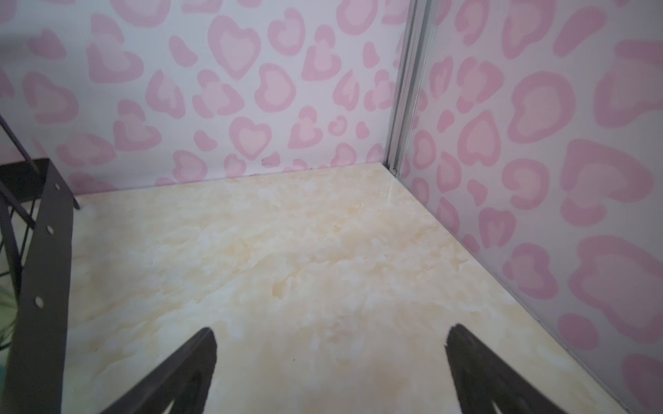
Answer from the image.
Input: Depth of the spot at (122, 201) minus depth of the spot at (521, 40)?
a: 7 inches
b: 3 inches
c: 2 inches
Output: b
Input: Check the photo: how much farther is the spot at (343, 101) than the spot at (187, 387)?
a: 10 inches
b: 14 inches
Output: b
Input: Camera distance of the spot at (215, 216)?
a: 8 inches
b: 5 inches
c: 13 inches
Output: c
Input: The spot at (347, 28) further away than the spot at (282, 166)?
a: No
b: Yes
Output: a
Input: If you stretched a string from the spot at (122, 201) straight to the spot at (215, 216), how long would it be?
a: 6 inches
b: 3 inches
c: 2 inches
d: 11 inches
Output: a
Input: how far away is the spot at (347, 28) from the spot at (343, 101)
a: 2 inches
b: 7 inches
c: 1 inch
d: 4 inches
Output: d
